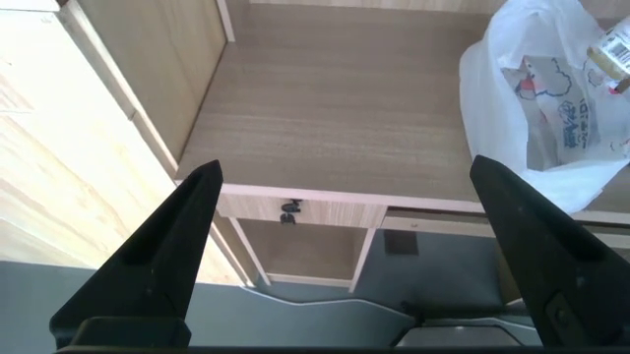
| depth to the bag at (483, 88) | 41.9 cm |
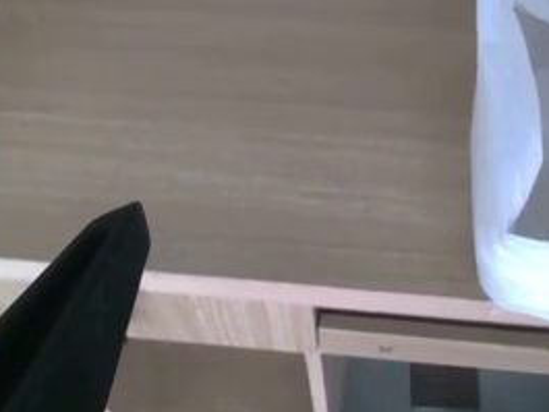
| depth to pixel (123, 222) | 12.1 cm |
